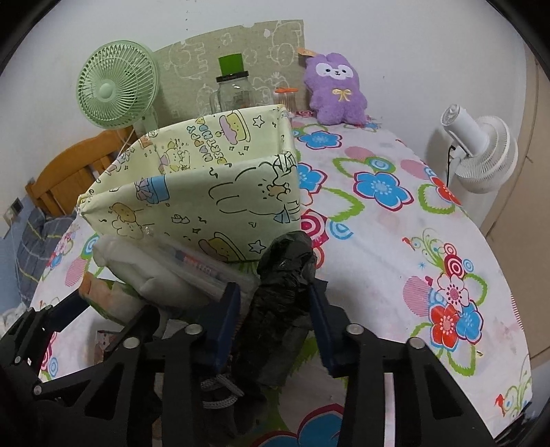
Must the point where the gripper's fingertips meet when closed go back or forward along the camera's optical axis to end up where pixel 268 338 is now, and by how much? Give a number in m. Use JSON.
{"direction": "back", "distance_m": 0.026}

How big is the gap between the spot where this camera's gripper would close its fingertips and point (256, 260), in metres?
0.058

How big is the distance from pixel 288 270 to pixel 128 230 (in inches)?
5.52

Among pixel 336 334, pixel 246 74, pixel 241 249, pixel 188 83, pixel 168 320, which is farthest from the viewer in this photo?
pixel 188 83

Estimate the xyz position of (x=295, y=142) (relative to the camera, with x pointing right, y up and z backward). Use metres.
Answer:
(0.040, 0.169, -0.356)

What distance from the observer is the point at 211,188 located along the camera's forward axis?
0.125 meters

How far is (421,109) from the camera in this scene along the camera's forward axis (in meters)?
0.471

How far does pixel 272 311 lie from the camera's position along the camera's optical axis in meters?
0.110

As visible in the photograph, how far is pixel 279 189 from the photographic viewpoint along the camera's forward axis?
0.127m

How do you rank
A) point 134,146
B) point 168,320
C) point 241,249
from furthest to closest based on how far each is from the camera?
1. point 134,146
2. point 241,249
3. point 168,320

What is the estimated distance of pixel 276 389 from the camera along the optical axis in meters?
0.113

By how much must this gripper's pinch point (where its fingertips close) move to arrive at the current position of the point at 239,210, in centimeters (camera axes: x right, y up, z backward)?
(-2.4, 5.3, -1.2)

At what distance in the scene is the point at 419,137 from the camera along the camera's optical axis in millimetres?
545

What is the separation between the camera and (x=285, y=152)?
0.385 feet

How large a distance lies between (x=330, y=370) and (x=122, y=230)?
184 mm

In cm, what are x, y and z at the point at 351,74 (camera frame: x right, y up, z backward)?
(18.5, 38.1, -36.6)

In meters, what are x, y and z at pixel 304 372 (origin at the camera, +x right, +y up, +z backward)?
(0.021, -0.092, -0.120)

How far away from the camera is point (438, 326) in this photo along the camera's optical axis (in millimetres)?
119

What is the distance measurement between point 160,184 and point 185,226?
42mm

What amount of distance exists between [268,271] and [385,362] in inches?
3.19

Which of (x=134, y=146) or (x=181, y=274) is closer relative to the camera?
(x=181, y=274)

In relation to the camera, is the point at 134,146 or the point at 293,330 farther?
the point at 134,146

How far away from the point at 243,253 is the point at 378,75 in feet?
2.050

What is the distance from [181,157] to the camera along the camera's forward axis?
9.99 inches

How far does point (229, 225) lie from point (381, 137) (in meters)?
0.375

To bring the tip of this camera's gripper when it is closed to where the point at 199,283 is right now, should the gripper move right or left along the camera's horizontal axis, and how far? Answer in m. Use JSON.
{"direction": "left", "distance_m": 0.049}

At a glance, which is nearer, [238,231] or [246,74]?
[238,231]
